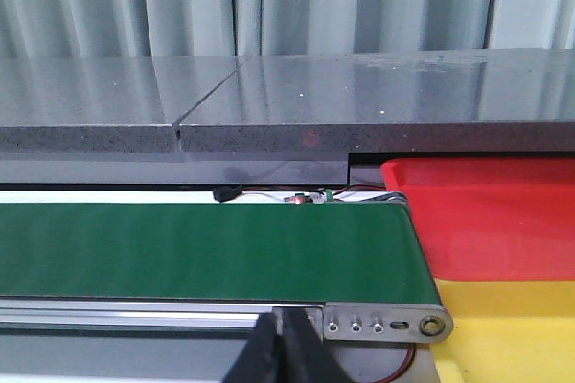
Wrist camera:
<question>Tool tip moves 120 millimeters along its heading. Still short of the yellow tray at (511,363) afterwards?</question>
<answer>Yes</answer>
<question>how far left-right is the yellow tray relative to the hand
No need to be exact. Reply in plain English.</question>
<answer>165 millimeters right.</answer>
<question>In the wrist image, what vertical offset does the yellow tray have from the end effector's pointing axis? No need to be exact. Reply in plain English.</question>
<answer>Move 148 millimeters down.</answer>
